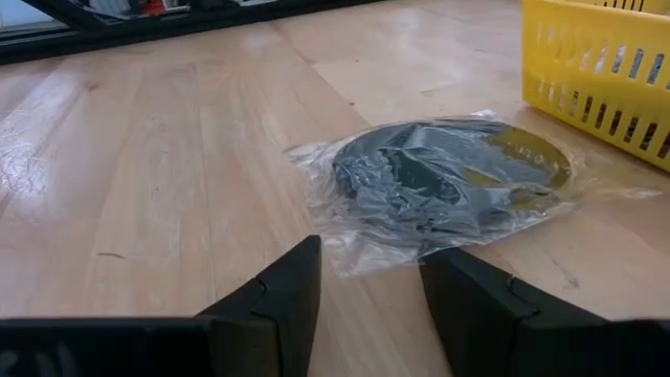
How much distance lies between the spot at <494, 327> and the spot at <491, 50>, point to point? Use cm. Tell me briefly.
Estimated: 27.3 centimeters.
Estimate the distance between the camera and the spot at <229, 182>. Use cm. Tell me briefly.
16.1 centimeters from the camera.
Quick check: how far is the spot at <562, 73> from the spot at <229, 182>? Use cm. Tell me briefly.
Estimated: 16.7 centimeters.
Quick check: how far is the spot at <580, 266> from the spot at <285, 108>? Use cm. Tell me briefly.
Around 17.8 centimeters.
Is it the case that the spot at <562, 73> lies farther from the camera than the spot at <285, 108>? True or false?
false
